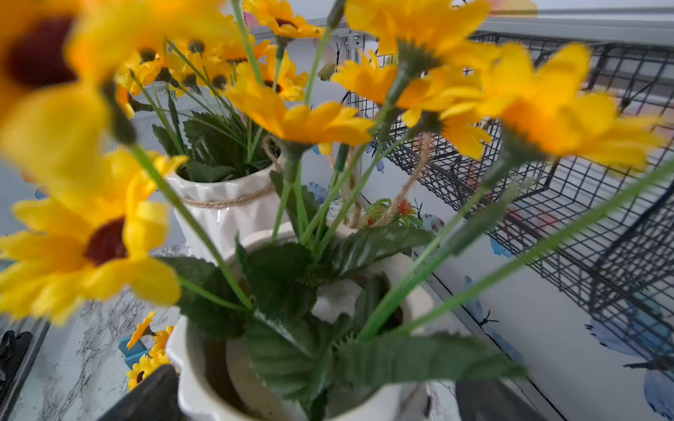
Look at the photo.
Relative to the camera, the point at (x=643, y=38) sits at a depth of 247 millimeters.
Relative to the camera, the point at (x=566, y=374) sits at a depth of 392 millimeters.
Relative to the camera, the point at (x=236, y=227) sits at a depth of 170 millimeters.
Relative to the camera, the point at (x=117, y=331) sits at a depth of 480 millimeters.
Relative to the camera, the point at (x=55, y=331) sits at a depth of 480 millimeters.
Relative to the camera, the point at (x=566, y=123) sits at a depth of 57 millimeters.
